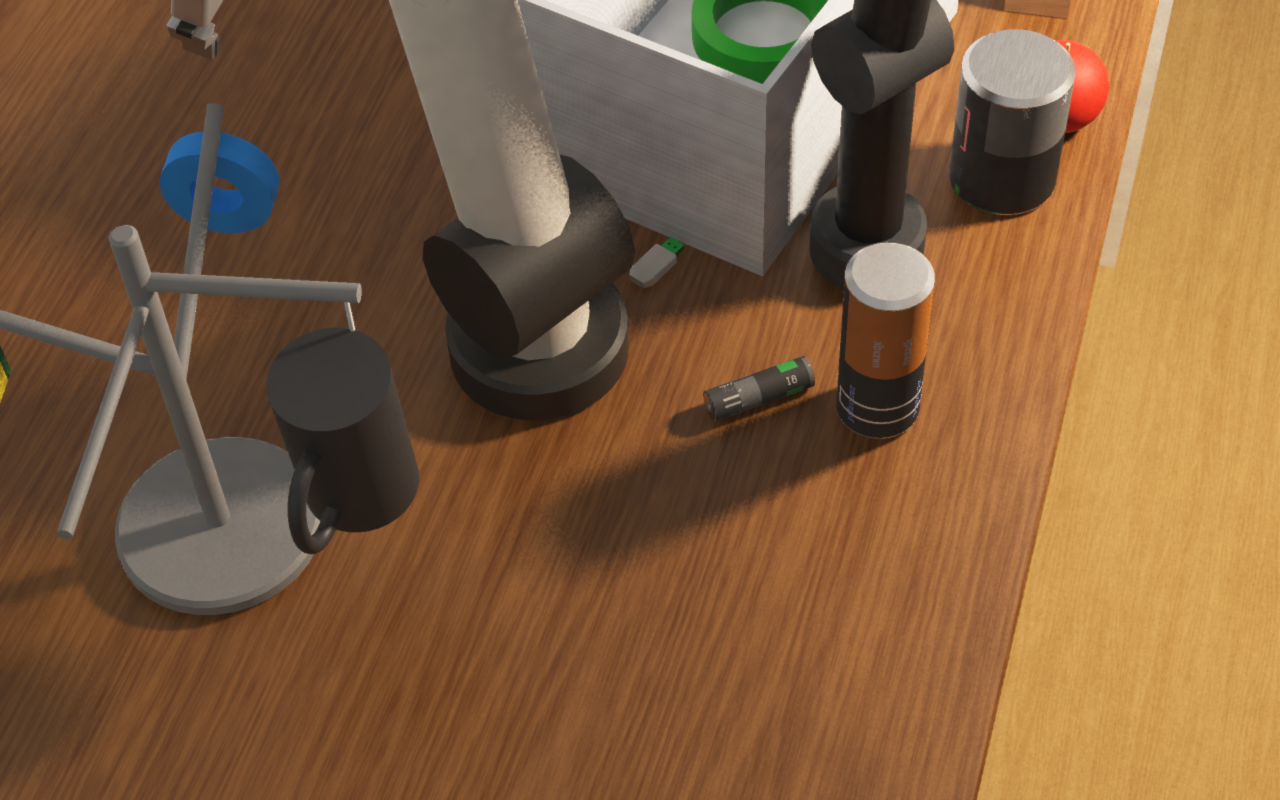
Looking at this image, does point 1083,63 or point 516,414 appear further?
point 1083,63

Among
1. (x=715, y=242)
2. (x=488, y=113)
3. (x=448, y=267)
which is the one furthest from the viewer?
(x=715, y=242)

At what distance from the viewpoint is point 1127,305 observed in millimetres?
2292

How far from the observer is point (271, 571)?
1.279 meters

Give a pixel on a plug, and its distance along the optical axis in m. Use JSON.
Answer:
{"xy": [655, 263], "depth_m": 1.427}

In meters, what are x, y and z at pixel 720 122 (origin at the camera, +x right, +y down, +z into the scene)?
(0.051, -0.175, 1.336)

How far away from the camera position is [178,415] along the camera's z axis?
3.969ft

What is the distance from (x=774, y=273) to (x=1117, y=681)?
2.525ft

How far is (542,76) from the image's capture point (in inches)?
55.12

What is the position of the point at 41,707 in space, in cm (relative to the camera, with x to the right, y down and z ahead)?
(-35.1, 18.1, 124.2)

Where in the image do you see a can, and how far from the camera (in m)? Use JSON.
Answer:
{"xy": [1010, 121], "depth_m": 1.380}

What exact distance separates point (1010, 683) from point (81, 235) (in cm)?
99.4

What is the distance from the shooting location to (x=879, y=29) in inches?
49.00

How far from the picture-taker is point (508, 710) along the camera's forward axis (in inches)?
48.46

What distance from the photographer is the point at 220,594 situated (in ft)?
4.166

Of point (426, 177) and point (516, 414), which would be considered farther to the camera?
point (426, 177)

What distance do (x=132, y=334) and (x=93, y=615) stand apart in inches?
9.34

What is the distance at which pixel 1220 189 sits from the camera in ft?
7.845

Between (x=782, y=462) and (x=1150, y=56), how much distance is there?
934mm
